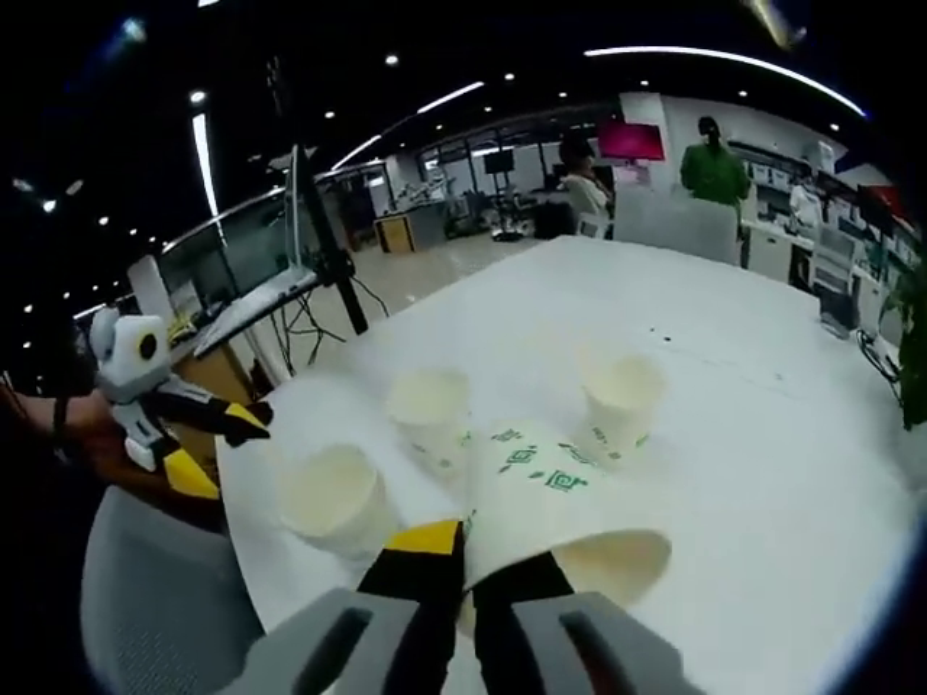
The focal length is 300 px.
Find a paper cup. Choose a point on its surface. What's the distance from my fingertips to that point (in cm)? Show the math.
Where the fingertips would meet: at (490, 492), depth ≈ 12.8 cm
Paper cup: at (426, 404), depth ≈ 25.1 cm
Ahead = object depth - fingertip depth = 25.1 - 12.8 = 12.3 cm
Right of the fingertips ≈ -4.4 cm
Down from the fingertips ≈ -2.6 cm
Distance = sqrt(ahead^2 + right^2 + down^2) = sqrt(12.3^2 + (-4.4)^2 + (-2.6)^2) = 13.3 cm
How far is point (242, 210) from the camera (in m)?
3.83
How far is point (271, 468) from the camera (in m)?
0.32
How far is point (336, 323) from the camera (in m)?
2.66
